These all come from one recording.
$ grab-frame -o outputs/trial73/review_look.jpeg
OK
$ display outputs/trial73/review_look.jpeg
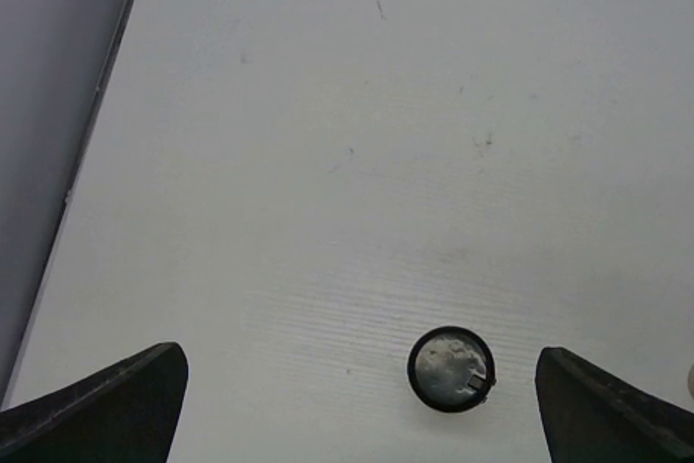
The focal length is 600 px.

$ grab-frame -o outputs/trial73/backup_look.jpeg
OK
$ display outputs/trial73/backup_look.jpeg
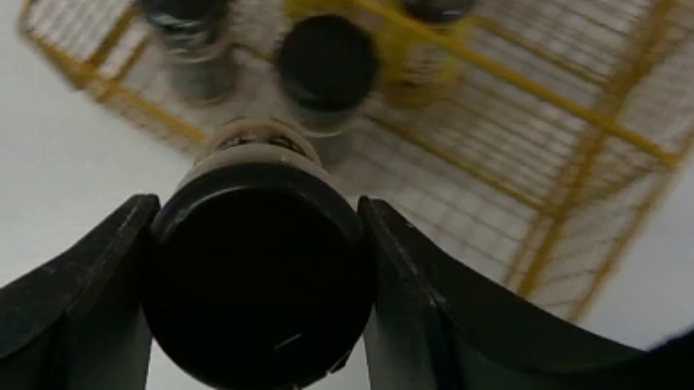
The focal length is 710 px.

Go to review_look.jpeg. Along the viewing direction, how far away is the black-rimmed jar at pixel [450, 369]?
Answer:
Approximately 27.3 cm.
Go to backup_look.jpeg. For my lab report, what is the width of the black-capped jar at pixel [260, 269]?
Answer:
The black-capped jar at pixel [260, 269]: about 4.0 cm.
